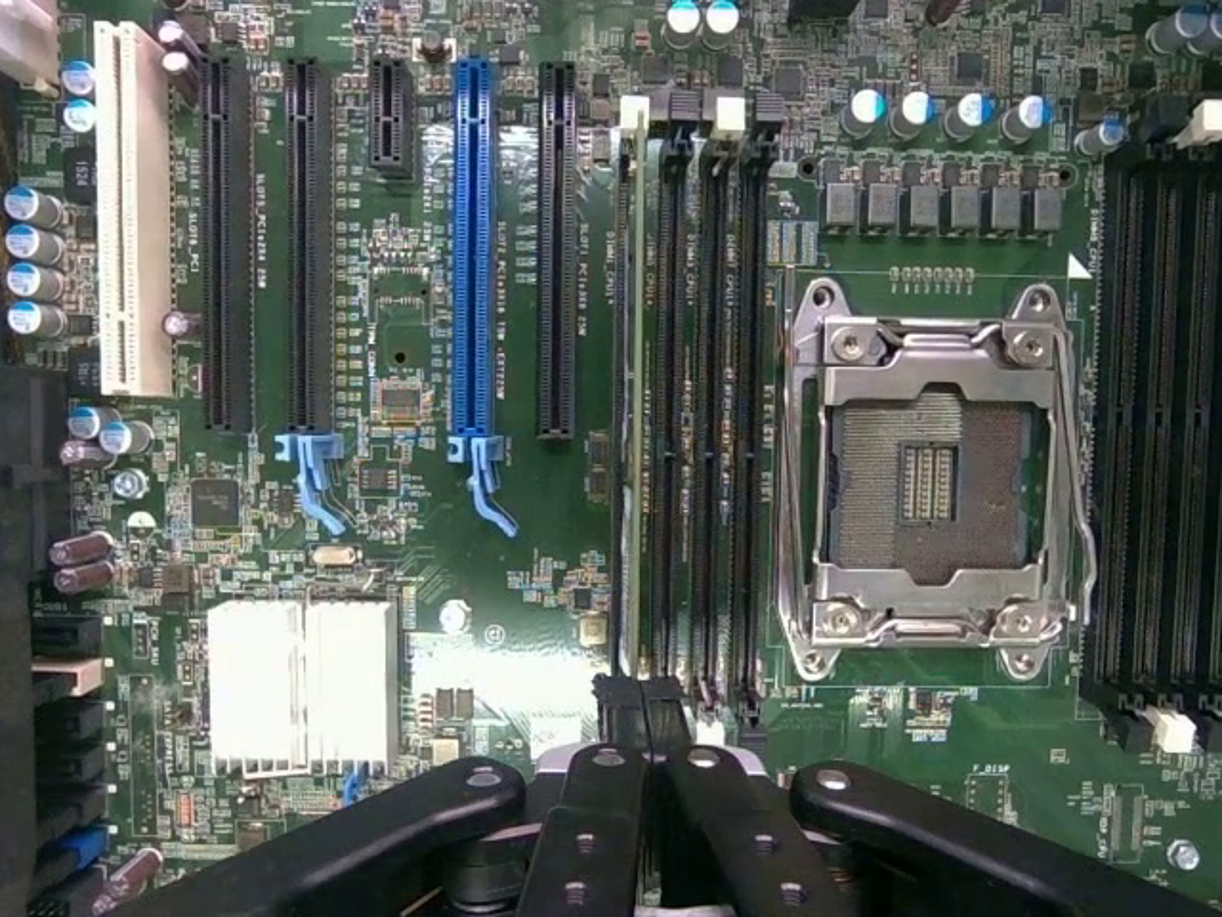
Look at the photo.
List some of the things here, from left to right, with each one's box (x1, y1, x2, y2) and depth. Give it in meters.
1. green motherboard: [15, 0, 1222, 906], 0.191 m
2. silver CPU socket: [777, 279, 1094, 680], 0.192 m

